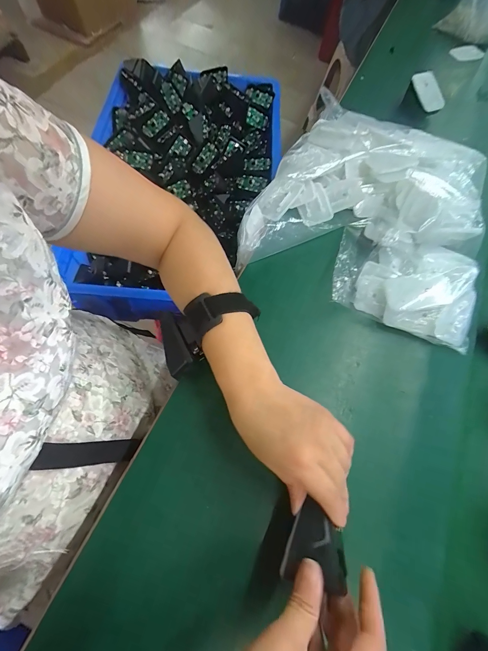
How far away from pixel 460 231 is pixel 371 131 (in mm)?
186

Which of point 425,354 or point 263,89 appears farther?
point 263,89

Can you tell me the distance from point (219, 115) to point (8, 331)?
0.637 m

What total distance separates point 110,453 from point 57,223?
0.238m

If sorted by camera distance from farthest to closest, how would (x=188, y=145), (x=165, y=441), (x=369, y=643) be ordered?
1. (x=188, y=145)
2. (x=165, y=441)
3. (x=369, y=643)

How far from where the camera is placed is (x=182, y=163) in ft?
1.821

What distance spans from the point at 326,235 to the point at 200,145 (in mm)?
369

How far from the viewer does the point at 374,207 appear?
1.250ft

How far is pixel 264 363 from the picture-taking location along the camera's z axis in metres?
0.254

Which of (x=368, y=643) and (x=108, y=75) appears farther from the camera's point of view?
(x=108, y=75)

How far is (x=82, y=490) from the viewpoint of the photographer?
28.6cm

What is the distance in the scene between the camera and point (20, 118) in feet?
0.546

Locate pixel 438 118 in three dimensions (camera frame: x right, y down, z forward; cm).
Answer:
(30.7, -32.7, 44.0)

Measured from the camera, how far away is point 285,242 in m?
0.365

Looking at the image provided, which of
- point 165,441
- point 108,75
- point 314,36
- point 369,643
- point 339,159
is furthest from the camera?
point 108,75

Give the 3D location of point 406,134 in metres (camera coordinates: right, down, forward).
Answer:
(0.227, -0.265, 0.388)

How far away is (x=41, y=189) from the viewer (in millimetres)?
182

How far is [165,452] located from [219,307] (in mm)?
167

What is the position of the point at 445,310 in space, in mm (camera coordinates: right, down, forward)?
(225, -17, 312)

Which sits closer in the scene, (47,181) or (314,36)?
(47,181)

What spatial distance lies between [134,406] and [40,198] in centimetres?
24.9

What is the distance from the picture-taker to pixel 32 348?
0.185 metres

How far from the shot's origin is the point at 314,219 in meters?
0.378
